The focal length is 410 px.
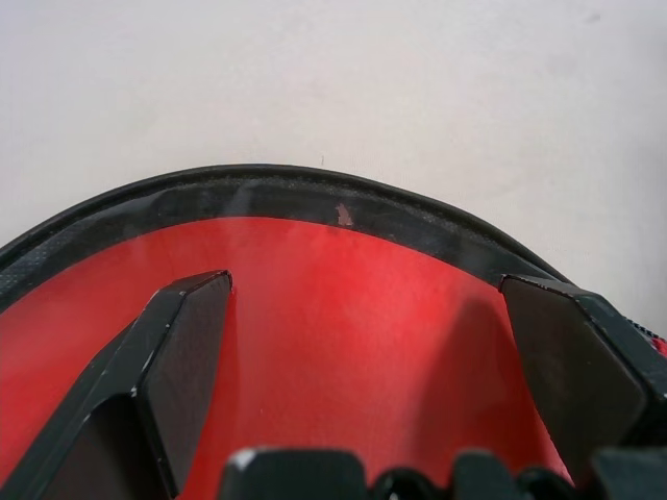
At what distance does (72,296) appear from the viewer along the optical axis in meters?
0.107

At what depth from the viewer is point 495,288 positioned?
0.109 metres

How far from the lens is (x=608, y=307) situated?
7.1cm

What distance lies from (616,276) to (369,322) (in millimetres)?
77

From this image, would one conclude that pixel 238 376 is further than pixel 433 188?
No

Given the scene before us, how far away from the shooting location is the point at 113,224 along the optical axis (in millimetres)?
118

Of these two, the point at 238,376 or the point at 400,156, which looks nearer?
the point at 238,376

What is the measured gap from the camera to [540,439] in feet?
0.290

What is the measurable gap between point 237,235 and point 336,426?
0.057 m

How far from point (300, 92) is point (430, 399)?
119mm

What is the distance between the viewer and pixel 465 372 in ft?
0.324

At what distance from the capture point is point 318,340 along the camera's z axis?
0.335 feet

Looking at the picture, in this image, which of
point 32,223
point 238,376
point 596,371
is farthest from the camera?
point 32,223

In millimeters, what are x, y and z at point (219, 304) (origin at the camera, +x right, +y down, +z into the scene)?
(-27, 13, 97)

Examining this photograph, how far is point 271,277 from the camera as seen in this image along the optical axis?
0.110 meters

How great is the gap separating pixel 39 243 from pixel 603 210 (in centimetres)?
16.9

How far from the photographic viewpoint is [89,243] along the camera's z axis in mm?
115

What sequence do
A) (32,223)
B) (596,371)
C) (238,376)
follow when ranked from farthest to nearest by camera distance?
(32,223) → (238,376) → (596,371)

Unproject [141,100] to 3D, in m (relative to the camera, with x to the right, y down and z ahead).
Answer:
(-0.072, -0.056, 0.154)

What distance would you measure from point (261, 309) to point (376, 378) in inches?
1.31

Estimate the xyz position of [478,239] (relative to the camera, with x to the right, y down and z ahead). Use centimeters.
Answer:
(4.1, -0.3, 11.7)

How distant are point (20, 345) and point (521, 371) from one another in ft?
0.403

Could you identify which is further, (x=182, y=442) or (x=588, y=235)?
(x=588, y=235)
